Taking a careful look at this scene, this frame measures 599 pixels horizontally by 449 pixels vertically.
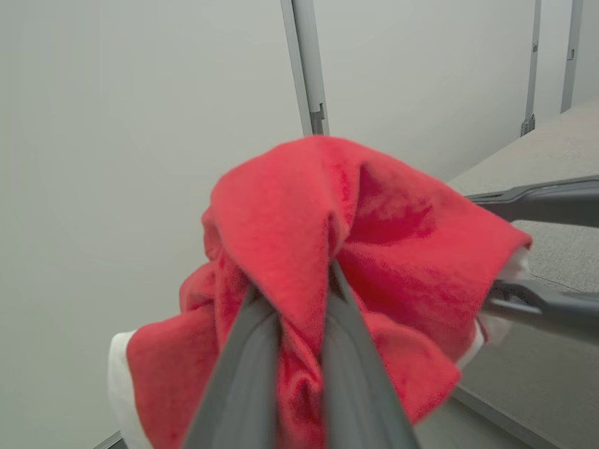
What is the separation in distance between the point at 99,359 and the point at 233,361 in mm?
644

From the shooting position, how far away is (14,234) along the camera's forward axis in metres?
0.477

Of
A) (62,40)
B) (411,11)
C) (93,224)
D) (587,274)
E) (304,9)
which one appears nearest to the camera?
(587,274)

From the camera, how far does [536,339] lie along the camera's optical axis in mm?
402

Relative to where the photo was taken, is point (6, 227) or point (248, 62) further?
point (248, 62)

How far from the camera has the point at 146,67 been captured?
52.9 centimetres

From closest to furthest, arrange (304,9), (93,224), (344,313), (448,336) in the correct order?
(344,313) < (448,336) < (93,224) < (304,9)

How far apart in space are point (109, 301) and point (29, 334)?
0.371ft

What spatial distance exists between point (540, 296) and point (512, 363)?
0.403 m

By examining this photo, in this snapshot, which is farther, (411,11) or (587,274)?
(411,11)

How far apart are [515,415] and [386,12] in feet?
2.724

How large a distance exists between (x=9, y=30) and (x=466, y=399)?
80.6cm

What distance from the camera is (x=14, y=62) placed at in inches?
17.02

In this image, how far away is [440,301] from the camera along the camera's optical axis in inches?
4.18

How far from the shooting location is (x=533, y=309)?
0.377 ft

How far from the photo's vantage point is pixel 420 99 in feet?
3.217

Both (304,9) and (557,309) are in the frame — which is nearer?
(557,309)

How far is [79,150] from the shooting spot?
502mm

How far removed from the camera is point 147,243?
1.955ft

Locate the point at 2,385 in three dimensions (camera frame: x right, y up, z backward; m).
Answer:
(-0.432, -0.235, -0.507)

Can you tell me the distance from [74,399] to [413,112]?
991 millimetres

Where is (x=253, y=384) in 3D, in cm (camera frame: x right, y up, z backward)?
(-0.8, -2.7, -6.0)

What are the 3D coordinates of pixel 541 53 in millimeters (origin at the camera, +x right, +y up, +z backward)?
(993, 705, -1407)
